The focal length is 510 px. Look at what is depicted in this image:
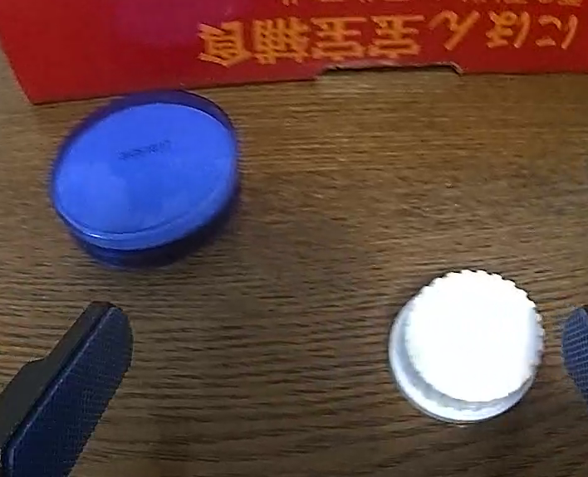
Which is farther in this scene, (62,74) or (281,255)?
(62,74)

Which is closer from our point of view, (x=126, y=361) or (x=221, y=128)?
(x=126, y=361)

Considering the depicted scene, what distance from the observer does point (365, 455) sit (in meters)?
0.122

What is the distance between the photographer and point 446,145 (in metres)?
0.178

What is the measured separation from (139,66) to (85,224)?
0.074 m

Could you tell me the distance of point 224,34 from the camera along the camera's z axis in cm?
17.7

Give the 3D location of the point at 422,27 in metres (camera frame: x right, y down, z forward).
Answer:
(0.048, -0.079, 0.177)

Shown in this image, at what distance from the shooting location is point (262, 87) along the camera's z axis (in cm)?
20.0

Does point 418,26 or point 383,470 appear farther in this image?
point 418,26

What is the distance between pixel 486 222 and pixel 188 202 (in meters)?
0.094

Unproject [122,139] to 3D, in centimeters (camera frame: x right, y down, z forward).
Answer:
(-6.0, -3.2, 16.7)

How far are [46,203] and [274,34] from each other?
0.348ft

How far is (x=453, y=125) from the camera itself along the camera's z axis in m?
0.184

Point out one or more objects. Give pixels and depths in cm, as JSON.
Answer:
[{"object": "white ridged cap", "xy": [465, 357], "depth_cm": 11.7}, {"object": "red cardboard box", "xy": [349, 28], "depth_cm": 17.6}, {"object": "blue round lid", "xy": [146, 177], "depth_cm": 15.7}]

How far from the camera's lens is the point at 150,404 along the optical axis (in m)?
0.132

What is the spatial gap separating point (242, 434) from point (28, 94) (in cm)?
16.7

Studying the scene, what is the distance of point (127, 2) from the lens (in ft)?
0.529

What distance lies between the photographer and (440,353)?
0.118m
